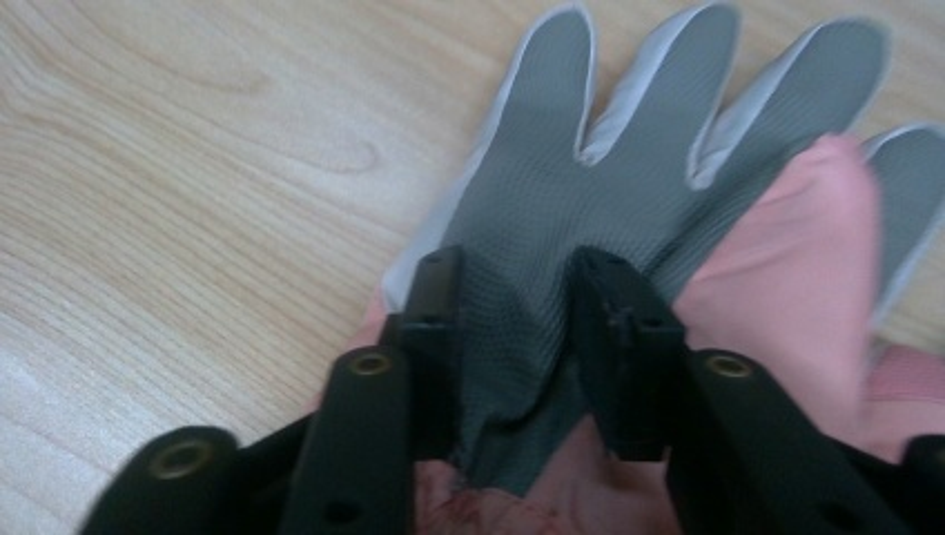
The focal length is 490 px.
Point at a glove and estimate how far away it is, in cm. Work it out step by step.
Position in the image: (638, 190)
Endpoints: (497, 101), (691, 272)
Apparent size = sqrt((691 - 497)^2 + (272 - 101)^2) = 259 px
Real size: about 6.1 cm
Depth = focal length * real size / apparent size = 490 * 6.1 / 259 = 11.5 cm
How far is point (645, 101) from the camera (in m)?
0.113
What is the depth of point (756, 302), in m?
0.100
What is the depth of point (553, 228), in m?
0.109
